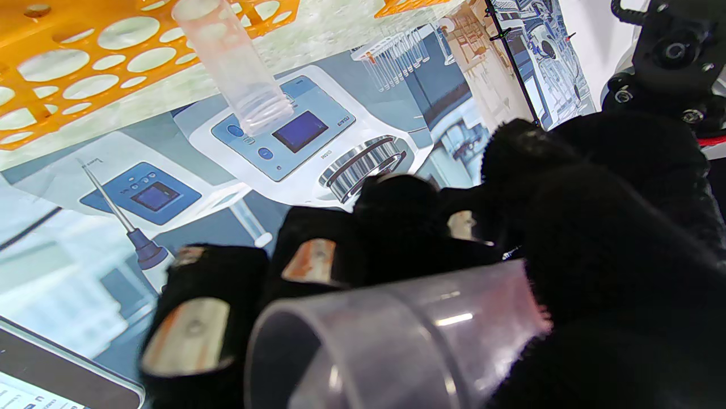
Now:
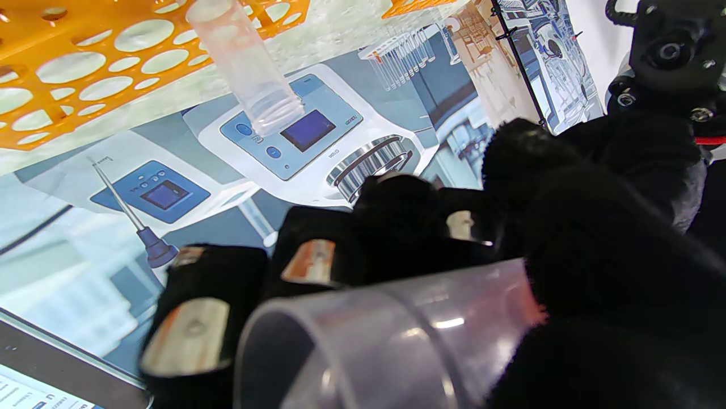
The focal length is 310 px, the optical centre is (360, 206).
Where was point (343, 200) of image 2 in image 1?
[336, 201]
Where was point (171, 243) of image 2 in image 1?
[161, 245]
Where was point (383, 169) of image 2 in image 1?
[376, 170]
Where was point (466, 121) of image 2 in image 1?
[460, 122]
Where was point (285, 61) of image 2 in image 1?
[277, 61]
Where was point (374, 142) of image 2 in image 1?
[367, 143]
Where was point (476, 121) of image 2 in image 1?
[470, 121]
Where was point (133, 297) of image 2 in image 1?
[123, 299]
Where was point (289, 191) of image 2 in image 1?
[281, 192]
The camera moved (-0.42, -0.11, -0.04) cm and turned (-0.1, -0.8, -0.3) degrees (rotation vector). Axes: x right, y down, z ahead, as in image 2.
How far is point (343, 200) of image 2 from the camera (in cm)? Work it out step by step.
Match in image 1: (336, 201)
Lens distortion: small
With the camera's turn undone = (336, 201) rotated by (0.1, 0.8, 0.3) degrees = (340, 200)
Disparity in x = 340 - 343 = -3 px, too small to triangulate
Depth ~ 76.0 cm
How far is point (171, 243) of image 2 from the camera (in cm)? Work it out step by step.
Match in image 1: (161, 245)
Lens distortion: small
With the camera's turn undone = (161, 245) rotated by (0.1, 0.8, 0.3) degrees = (167, 243)
Disparity in x = 167 - 171 = -4 px, too small to triangulate
Depth ~ 50.0 cm
